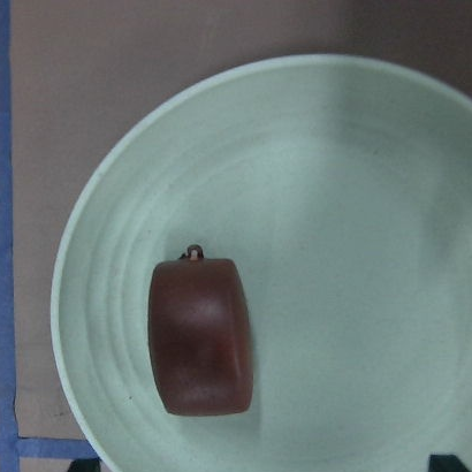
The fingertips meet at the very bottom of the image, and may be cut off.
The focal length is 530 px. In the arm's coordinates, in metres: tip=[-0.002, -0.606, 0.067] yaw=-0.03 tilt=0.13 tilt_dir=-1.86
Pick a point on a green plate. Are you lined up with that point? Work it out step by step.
Green plate: at (391, 229)
Spot straight below the gripper: (255, 401)
Gap right in the image ≈ 0.056 m
Gap up in the image ≈ 0.063 m
Image right, in the arm's axes = (cos(yaw), sin(yaw)) = (cos(-0.03), sin(-0.03)) = (1.000, -0.030)
Image up, in the arm's axes = (-sin(yaw), cos(yaw)) = (0.030, 1.000)
Move = gap right * image right + gap up * image up = 0.056 * (1.000, -0.030) + 0.063 * (0.030, 1.000) = (0.058, 0.061) m
New position = tip + move = (-0.002, -0.606) + (0.058, 0.061) = (0.056, -0.545) m
Distance to move = sqrt(0.058^2 + 0.061^2) = 0.084 m
Lined up (within 0.02 m)? 0.084 >= 0.02, so no
